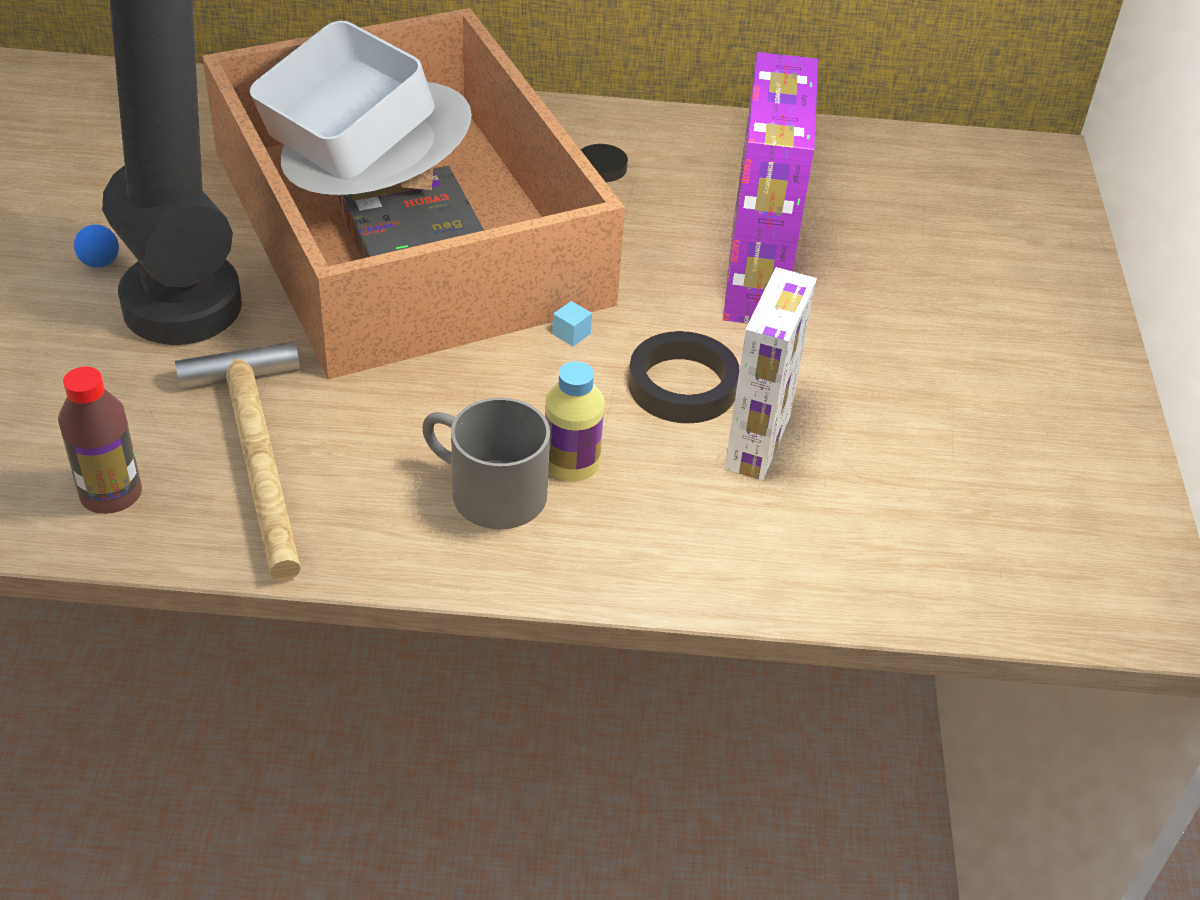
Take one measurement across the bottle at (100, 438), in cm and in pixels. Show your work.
Actual size ≈ 5.2 cm
Opposite edges: (65, 447), (129, 431)
Size in the image = √((129 - 65)² + (447 - 431)²) = 66 px
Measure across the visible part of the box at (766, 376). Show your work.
Actual size ≈ 18.6 cm
Opposite edges: (748, 475), (787, 271)
Size in the image = √((787 - 748)² + (475 - 271)²) = 208 px
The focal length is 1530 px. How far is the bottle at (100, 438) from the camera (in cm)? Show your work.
Depth = focal length · actual size / size in the image = 1530 · 5.2 / 66 = 120.5 cm
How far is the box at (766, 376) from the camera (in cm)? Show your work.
Depth = focal length · actual size / size in the image = 1530 · 18.6 / 208 = 136.8 cm
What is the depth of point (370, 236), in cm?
153.7
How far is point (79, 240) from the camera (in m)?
1.504
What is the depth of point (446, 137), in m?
1.544
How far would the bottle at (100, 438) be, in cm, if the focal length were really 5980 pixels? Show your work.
Depth = focal length · actual size / size in the image = 5980 · 5.2 / 66 = 471.2 cm
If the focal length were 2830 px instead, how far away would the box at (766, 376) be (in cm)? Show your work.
Depth = focal length · actual size / size in the image = 2830 · 18.6 / 208 = 253.1 cm
